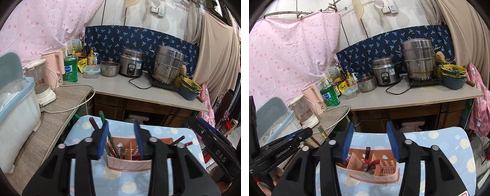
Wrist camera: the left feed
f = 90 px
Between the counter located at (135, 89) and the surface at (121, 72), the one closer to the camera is the counter located at (135, 89).
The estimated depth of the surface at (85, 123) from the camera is 41.0 centimeters.
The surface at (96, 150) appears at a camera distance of 6.7 centimeters.
